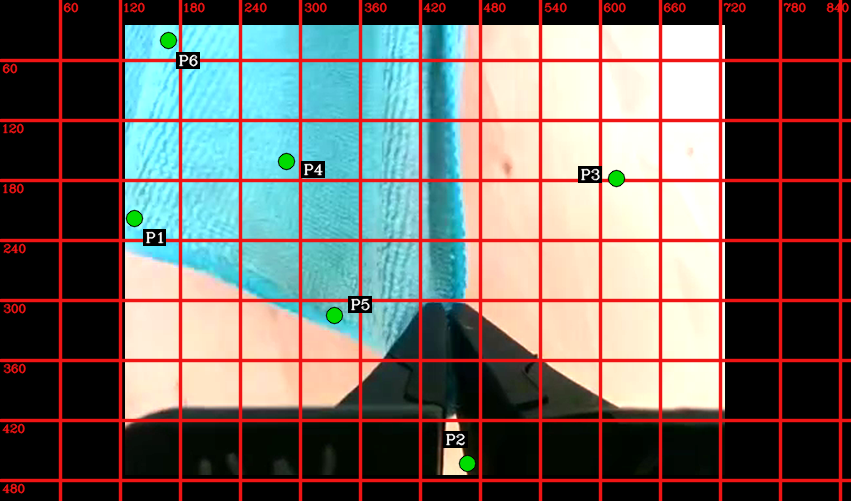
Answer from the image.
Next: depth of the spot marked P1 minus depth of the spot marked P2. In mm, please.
approx. 37 mm
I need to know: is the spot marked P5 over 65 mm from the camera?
yes
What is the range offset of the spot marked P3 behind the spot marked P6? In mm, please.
approx. 23 mm
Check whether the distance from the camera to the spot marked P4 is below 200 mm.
yes
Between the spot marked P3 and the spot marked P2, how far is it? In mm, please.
approx. 112 mm
